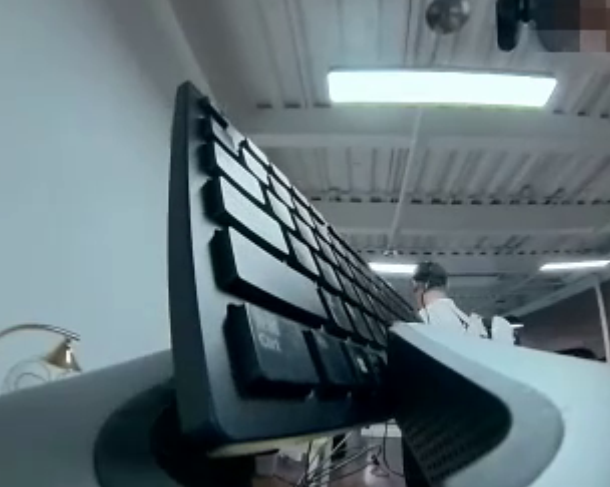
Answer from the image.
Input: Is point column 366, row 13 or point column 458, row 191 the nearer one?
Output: point column 366, row 13
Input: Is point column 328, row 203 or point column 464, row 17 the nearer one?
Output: point column 464, row 17
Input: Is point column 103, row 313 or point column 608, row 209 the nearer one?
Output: point column 103, row 313
